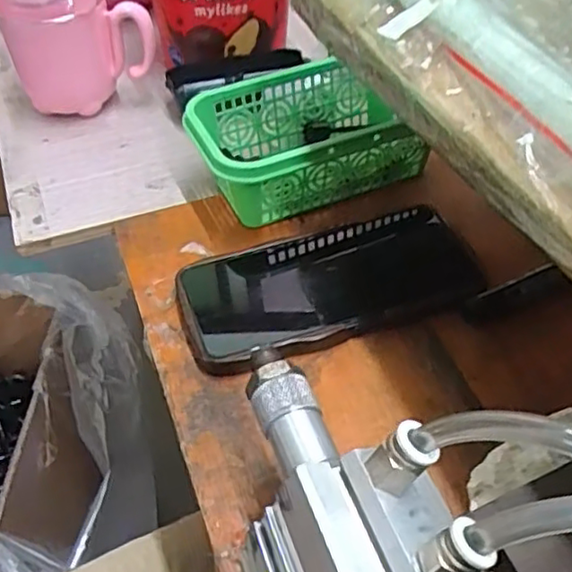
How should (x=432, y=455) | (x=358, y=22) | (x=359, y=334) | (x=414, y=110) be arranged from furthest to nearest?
1. (x=359, y=334)
2. (x=358, y=22)
3. (x=414, y=110)
4. (x=432, y=455)

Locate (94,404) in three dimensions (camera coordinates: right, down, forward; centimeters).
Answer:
(-18.2, 11.3, 59.5)

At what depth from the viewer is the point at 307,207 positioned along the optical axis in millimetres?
425

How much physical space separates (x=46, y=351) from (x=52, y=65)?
1.013ft

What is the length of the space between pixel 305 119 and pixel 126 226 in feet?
0.480

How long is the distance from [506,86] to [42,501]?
1.890ft

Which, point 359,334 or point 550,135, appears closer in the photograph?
point 550,135

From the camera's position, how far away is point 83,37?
469 mm

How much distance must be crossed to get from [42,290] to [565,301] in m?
0.575

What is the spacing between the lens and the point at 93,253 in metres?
1.316

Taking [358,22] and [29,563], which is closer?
[358,22]

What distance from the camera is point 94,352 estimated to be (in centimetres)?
64.1

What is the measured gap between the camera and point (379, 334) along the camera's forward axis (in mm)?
348

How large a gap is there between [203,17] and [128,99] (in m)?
0.089

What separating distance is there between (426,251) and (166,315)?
0.655 feet

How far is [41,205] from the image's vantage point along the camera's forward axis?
447mm

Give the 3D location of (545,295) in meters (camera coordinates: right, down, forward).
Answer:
(0.139, 0.006, 0.356)

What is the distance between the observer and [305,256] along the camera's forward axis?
1.437 ft

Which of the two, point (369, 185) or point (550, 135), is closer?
point (550, 135)

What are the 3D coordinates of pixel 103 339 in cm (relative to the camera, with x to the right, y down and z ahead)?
(-19.0, 5.6, 65.7)

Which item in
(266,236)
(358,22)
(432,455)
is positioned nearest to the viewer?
(432,455)

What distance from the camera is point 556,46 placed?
0.871 feet

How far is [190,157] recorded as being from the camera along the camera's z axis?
0.466 meters
